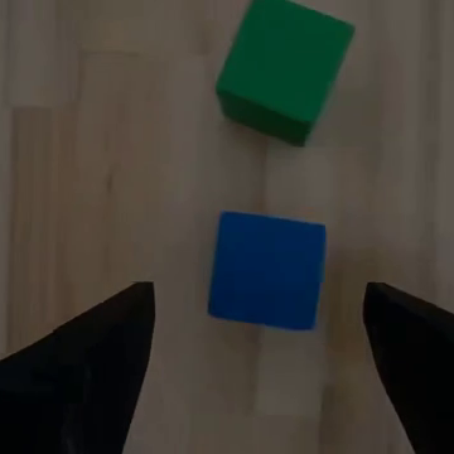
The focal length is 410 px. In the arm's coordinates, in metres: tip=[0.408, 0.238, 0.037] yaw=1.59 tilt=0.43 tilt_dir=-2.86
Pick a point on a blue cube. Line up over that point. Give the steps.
Blue cube: pixel (267, 269)
Where the gripper would land: (265, 302)
Offset right in the image ≈ 0.000 m
Offset up in the image ≈ 0.008 m
Image right, in the arm's axes = (cos(yaw), sin(yaw)) = (cos(1.59), sin(1.59)) = (-0.019, 1.000)
Image up, in the arm's axes = (-sin(yaw), cos(yaw)) = (-1.000, -0.019)
Move = offset right * image right + offset up * image up = 0.000 * (-0.019, 1.000) + 0.008 * (-1.000, -0.019) = (-0.008, 0.000) m
Goal = tip + move = (0.408, 0.238) + (-0.008, 0.000) = (0.400, 0.238) m
Distance to move = sqrt((-0.008)^2 + 0.000^2) = 0.008 m
Lined up already (within 0.02 m)? 0.008 < 0.02, so yes
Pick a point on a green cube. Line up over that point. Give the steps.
Green cube: pixel (284, 67)
Where the gripper would land: (265, 302)
Offset right in the image ≈ 0.006 m
Offset up in the image ≈ 0.063 m
Image right, in the arm's axes = (cos(yaw), sin(yaw)) = (cos(1.59), sin(1.59)) = (-0.019, 1.000)
Image up, in the arm's axes = (-sin(yaw), cos(yaw)) = (-1.000, -0.019)
Move = offset right * image right + offset up * image up = 0.006 * (-0.019, 1.000) + 0.063 * (-1.000, -0.019) = (-0.063, 0.005) m
Goal = tip + move = (0.408, 0.238) + (-0.063, 0.005) = (0.345, 0.243) m
Distance to move = sqrt((-0.063)^2 + 0.005^2) = 0.063 m
Lined up already (within 0.02 m)? 0.063 >= 0.02, so no
